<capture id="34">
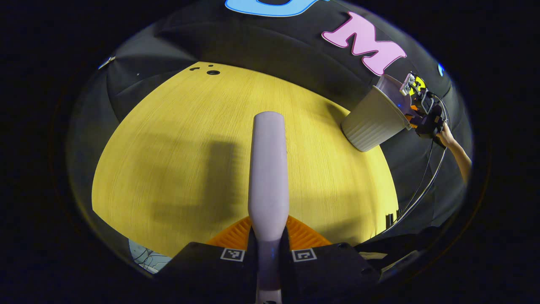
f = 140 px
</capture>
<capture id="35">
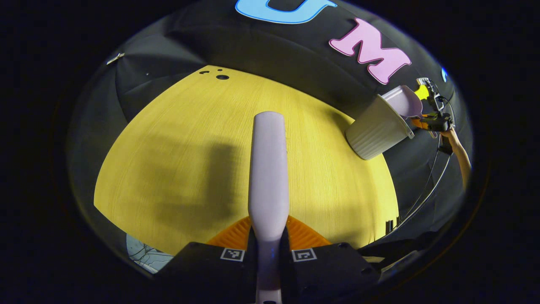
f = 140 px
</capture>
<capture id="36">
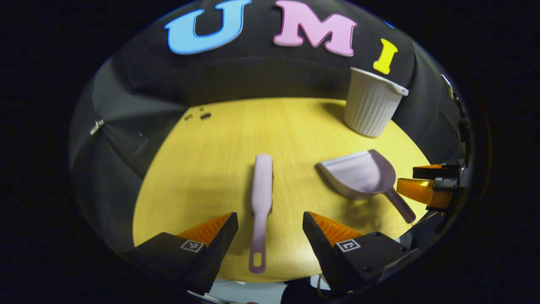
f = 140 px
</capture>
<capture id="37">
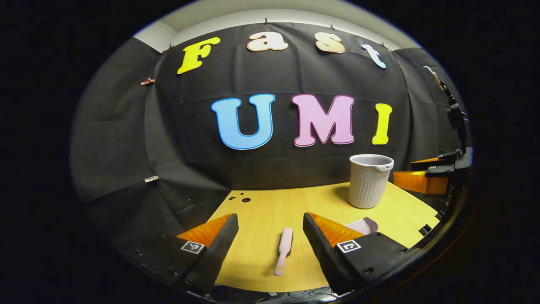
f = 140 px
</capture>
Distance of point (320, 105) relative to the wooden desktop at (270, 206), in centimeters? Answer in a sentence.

The Euclidean distance from the wooden desktop at (270, 206) to point (320, 105) measures 69 centimeters.

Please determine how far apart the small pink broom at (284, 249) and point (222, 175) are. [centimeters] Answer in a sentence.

Point (222, 175) lies at a distance from the small pink broom at (284, 249) of about 63 centimeters.

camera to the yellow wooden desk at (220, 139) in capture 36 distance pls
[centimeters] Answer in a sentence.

The camera sees the yellow wooden desk at (220, 139) in capture 36 at a depth of 41 centimeters.

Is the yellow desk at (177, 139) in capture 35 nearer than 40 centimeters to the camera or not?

Yep

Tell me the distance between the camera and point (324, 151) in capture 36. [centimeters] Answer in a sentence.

The camera is separated from point (324, 151) in capture 36 by 37 centimeters.

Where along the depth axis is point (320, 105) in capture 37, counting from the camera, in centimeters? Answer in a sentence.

The estimated depth of point (320, 105) in capture 37 from the camera is 66 centimeters.

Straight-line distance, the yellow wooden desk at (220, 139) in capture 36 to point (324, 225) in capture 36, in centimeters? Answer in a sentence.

A straight line from the yellow wooden desk at (220, 139) in capture 36 to point (324, 225) in capture 36 would be 39 centimeters long.

